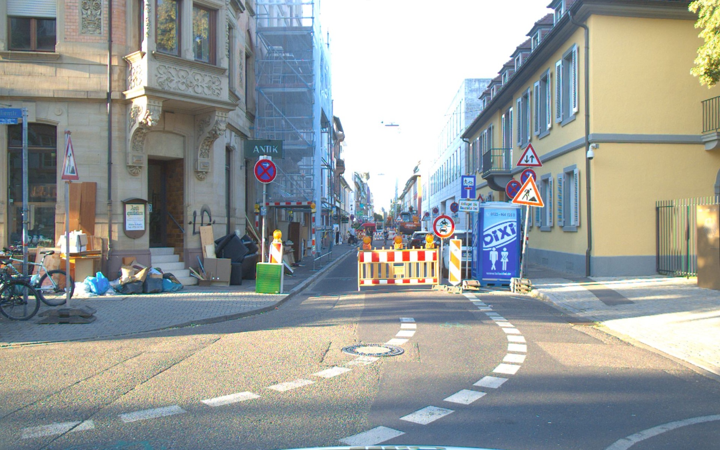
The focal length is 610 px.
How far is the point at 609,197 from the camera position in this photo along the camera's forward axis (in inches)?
721

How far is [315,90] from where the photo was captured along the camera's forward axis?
22.3 m

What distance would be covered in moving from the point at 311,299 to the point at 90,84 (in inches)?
292

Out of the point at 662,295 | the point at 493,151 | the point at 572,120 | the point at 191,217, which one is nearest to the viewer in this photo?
the point at 662,295

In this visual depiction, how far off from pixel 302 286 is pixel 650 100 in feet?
38.9

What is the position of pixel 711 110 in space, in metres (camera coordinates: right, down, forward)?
(10.72, -3.29, 18.80)

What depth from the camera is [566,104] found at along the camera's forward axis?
69.5 feet

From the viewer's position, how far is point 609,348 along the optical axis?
8.08 m

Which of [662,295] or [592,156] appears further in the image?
[592,156]

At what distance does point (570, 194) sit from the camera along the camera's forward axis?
21.1m

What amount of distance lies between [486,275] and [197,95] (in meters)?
8.98

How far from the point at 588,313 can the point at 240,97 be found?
13.1 m

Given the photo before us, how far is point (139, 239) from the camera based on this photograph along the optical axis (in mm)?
15245

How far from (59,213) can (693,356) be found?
1365 cm

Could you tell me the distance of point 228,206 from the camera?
1947 centimetres

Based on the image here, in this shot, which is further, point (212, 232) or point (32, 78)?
point (212, 232)

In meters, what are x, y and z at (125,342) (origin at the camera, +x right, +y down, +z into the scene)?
(-3.32, 1.60, 8.37)

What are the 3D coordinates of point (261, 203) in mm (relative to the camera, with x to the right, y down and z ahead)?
(-3786, -624, 21997)

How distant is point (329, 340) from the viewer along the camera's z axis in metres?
8.34

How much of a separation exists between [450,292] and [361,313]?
16.3ft

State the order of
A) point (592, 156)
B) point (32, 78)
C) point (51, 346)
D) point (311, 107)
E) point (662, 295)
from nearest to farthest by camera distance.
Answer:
1. point (51, 346)
2. point (662, 295)
3. point (32, 78)
4. point (592, 156)
5. point (311, 107)

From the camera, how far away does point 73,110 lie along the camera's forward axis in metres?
14.7

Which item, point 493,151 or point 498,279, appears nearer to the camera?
point 498,279
